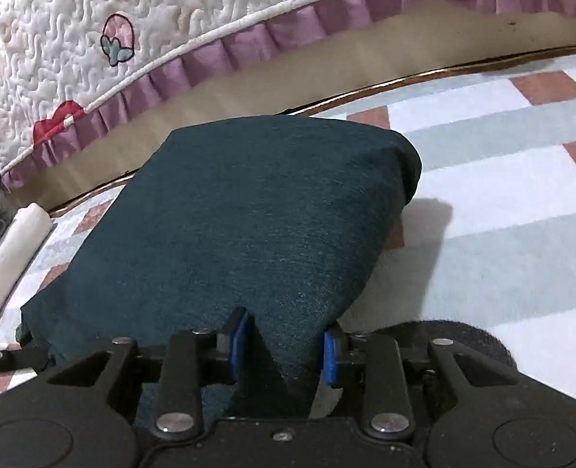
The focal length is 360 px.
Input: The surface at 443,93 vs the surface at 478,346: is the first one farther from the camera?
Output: yes
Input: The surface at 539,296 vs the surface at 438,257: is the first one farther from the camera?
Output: no
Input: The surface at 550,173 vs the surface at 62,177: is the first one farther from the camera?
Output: no
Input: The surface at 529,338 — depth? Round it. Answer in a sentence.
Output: In camera coordinates, the surface at 529,338 has a depth of 6 inches.
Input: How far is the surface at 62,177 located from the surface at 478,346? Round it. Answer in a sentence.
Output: The segment joining the surface at 62,177 and the surface at 478,346 has a length of 27 inches.
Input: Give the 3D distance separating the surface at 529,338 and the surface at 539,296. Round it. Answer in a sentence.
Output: The direct distance between the surface at 529,338 and the surface at 539,296 works out to 1 inch.
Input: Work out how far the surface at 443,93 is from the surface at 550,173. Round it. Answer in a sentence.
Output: Measured in 3D, the distance from the surface at 443,93 to the surface at 550,173 is 6 inches.
